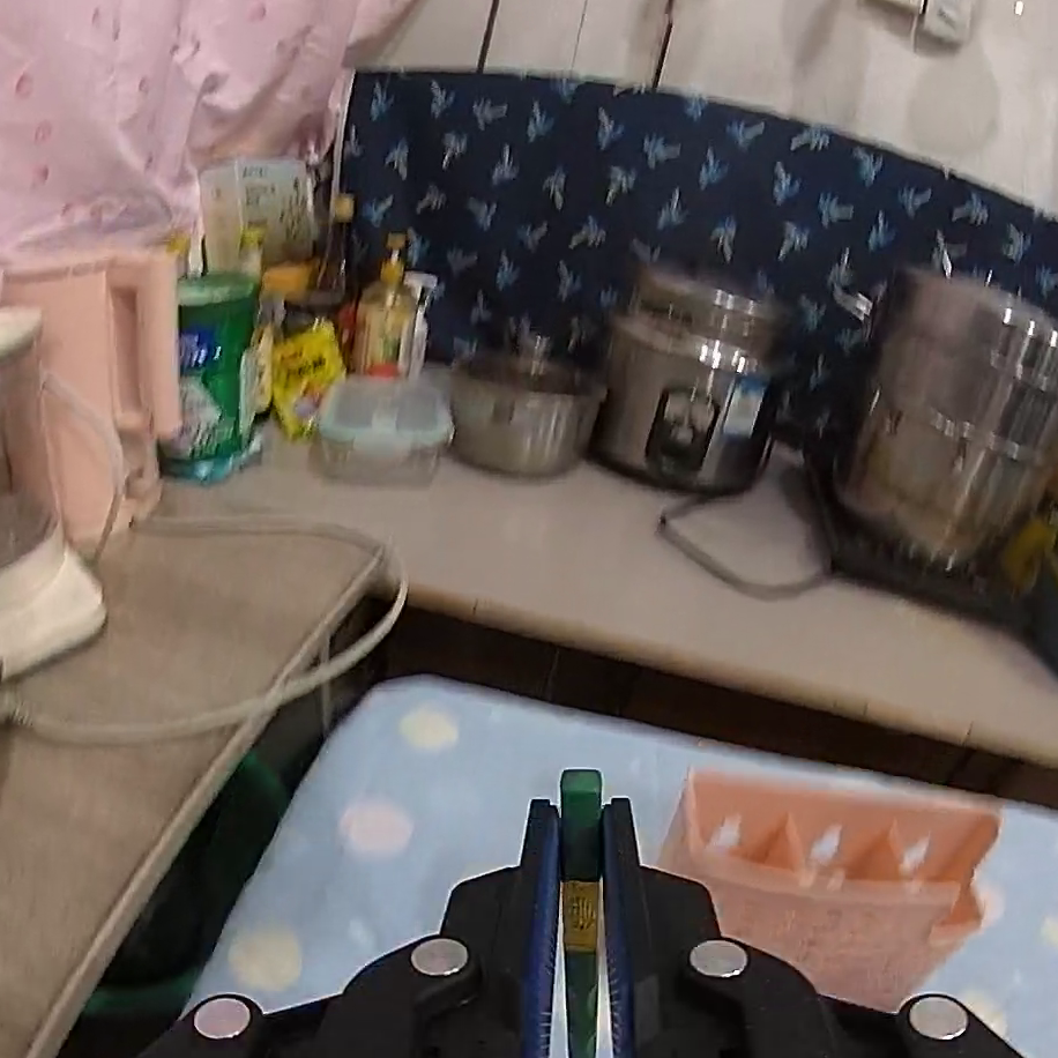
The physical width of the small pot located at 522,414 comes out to 168 millimeters.
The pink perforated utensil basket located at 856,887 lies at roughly 289 millimeters from the camera.
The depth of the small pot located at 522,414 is 765 millimeters.
